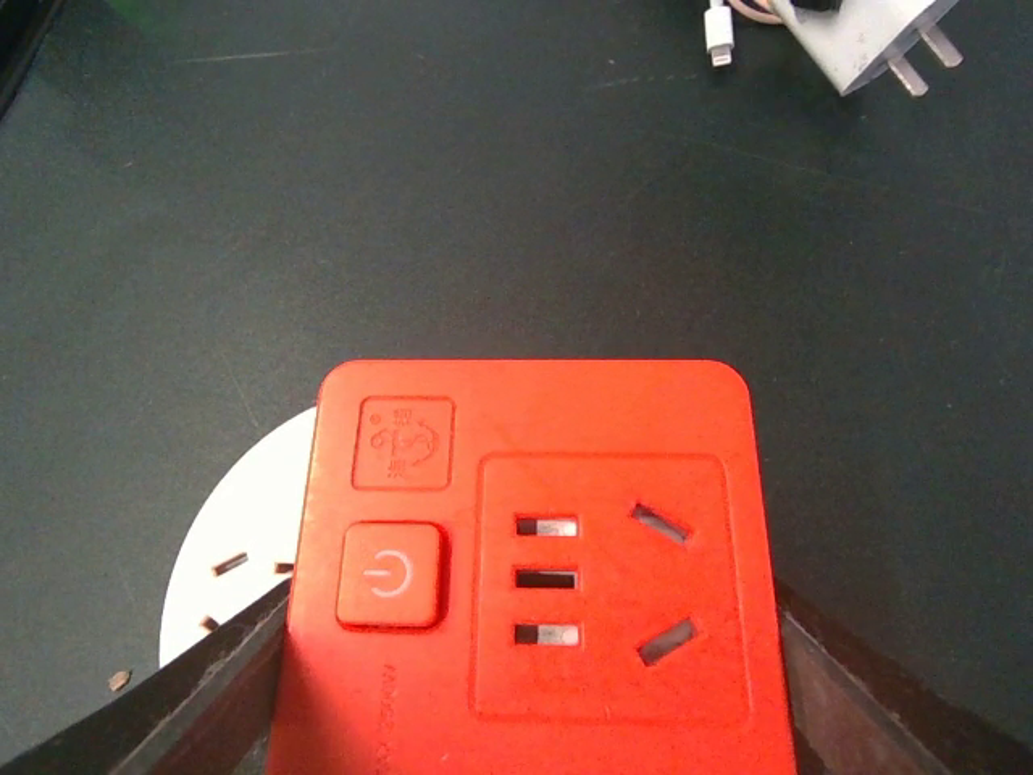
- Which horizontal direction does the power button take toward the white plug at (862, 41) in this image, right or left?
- Right
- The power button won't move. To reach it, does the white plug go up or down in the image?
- Down
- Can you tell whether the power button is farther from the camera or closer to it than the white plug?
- Closer
